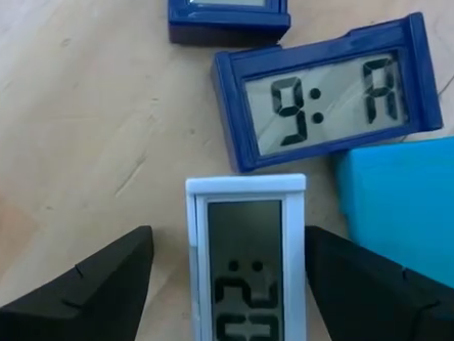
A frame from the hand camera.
How much is the width of the blue clock @ column 332, row 95?
About 31 millimeters.
What's the distance from my viewpoint to the blue clock @ column 332, row 95?
The blue clock @ column 332, row 95 sits about 97 millimeters away.
Tell me the actual length of the blue clock @ column 332, row 95.
around 62 millimeters
